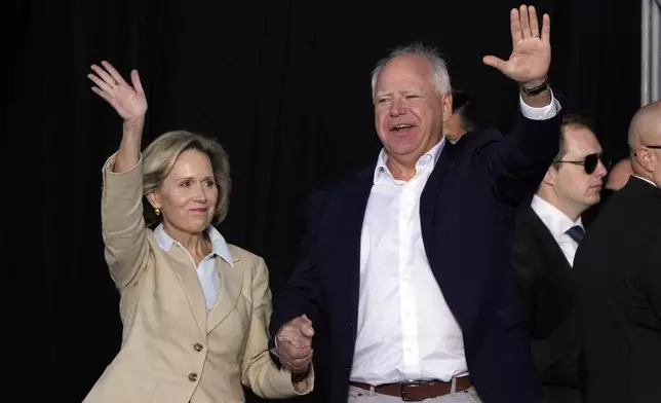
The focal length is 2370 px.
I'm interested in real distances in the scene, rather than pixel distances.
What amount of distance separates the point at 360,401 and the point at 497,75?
13.6ft

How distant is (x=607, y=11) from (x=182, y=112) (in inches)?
101

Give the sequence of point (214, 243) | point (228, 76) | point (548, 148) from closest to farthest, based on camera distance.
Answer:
1. point (548, 148)
2. point (214, 243)
3. point (228, 76)

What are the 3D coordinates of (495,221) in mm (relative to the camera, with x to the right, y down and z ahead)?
(488, 59, 7035)

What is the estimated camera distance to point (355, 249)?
7.23 metres

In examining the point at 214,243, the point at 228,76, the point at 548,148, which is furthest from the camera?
the point at 228,76

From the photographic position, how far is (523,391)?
6793mm

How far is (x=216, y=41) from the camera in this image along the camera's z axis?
10.1m

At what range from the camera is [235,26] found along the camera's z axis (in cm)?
1019

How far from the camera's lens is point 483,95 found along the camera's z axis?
36.1 feet

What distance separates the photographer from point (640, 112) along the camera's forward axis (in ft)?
26.8

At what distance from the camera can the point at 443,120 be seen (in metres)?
7.66

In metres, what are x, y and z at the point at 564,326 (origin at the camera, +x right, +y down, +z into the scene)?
(0.83, 0.44, 8.41)

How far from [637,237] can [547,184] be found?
1887 millimetres

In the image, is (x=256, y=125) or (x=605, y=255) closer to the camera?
(x=605, y=255)

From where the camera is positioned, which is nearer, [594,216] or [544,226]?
[544,226]

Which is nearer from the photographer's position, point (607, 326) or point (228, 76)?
point (607, 326)

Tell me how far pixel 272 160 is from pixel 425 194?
3.19 metres

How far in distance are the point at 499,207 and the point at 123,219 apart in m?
1.17

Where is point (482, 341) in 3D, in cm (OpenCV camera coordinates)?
(44, 40, 680)

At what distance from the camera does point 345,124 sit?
10516 mm

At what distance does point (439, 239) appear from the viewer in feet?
22.7

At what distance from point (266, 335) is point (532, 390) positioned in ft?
4.43
